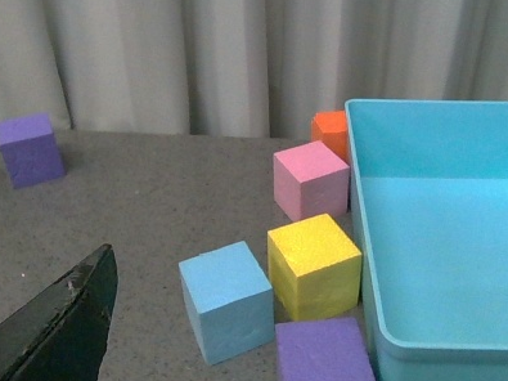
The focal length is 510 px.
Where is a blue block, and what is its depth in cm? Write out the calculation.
Location: (226, 288)
Endpoints: (212, 252), (247, 350)
Span in the image = √((247 - 212)² + (350 - 252)²) = 104 px
Real span ≈ 8.3 cm
Distance = focal length × real span / span in the image = 510 × 8.3 / 104 = 40.7 cm
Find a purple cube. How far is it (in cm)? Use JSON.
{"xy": [323, 368], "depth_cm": 33.1}
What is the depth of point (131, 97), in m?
0.694
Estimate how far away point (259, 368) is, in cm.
39.9
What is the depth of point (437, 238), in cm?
52.2
